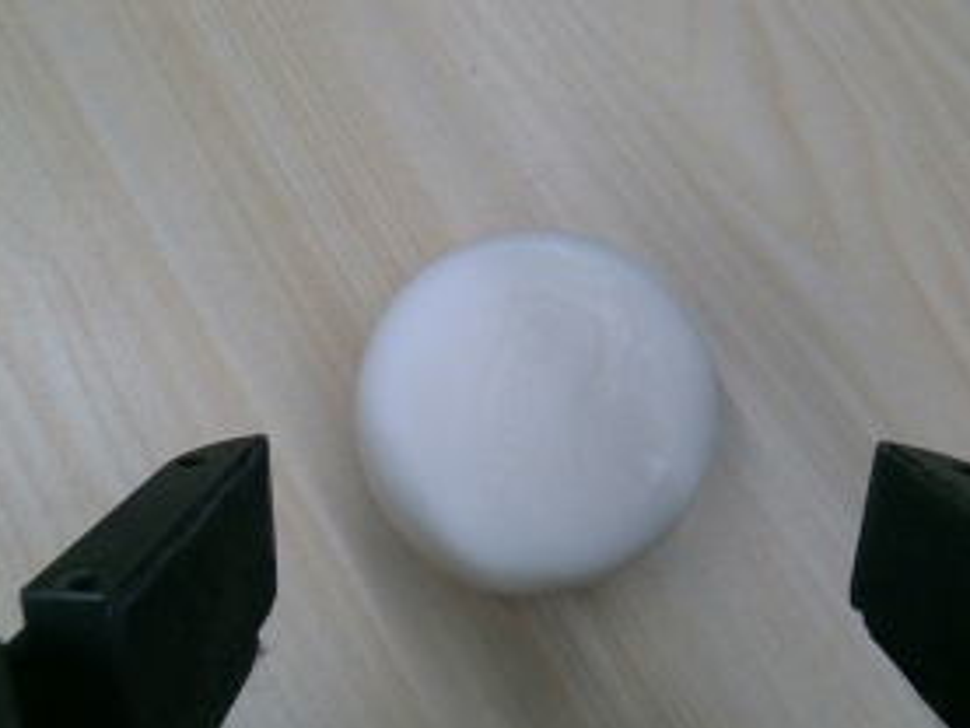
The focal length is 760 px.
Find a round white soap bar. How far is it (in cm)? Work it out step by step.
Position in the image: (537, 383)
Edges: (358, 413), (716, 413)
Size in pixels = 716 - 358 = 358 px
True size ≈ 6.2 cm
Depth = focal length · true size / size in pixels = 760 · 6.2 / 358 = 13.2 cm
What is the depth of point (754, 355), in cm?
17.0
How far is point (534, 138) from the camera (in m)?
0.174
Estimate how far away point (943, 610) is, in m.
0.080
